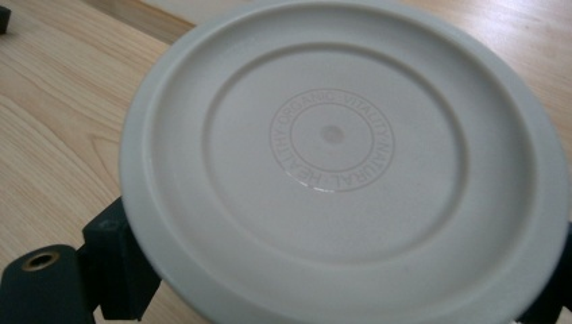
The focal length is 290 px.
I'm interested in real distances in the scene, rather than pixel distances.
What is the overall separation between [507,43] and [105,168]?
0.29 meters

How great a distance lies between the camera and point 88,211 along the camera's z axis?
15.3cm

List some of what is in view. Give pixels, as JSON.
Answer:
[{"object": "round white lid", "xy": [333, 135]}]

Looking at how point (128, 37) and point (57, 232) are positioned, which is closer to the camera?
point (57, 232)

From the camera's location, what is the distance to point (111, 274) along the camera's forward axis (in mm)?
66

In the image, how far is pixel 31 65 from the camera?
0.21m

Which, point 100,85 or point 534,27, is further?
point 534,27

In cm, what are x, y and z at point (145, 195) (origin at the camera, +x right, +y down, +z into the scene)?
(-3.1, 0.7, 6.5)

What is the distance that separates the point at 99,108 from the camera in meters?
0.19

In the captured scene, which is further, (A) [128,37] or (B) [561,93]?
(A) [128,37]

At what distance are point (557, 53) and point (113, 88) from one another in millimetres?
322

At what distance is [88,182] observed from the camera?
162 millimetres

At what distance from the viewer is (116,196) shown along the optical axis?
0.517 feet

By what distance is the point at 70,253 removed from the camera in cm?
6.1

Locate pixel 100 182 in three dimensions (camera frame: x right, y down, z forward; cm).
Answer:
(-10.2, 1.1, 16.2)

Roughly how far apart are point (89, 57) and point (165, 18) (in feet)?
0.22

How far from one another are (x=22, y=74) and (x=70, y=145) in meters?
0.08

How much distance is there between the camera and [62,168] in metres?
0.17
